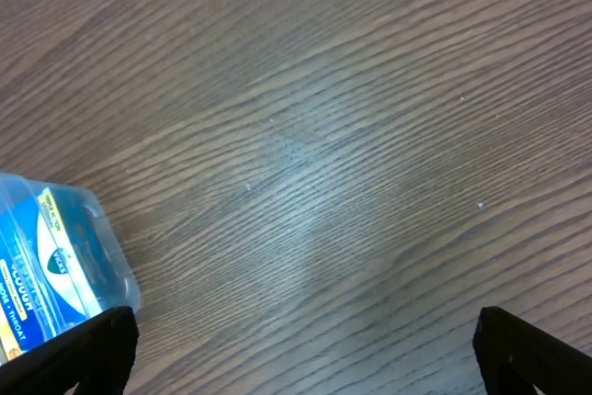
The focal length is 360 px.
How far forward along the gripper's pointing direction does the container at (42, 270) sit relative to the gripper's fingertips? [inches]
5.4 in
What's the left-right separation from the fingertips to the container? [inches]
left: 7.4 in
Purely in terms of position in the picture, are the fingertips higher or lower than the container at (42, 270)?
lower
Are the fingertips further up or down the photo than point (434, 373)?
up
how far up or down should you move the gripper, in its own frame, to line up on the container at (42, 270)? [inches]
down: 3.3 in
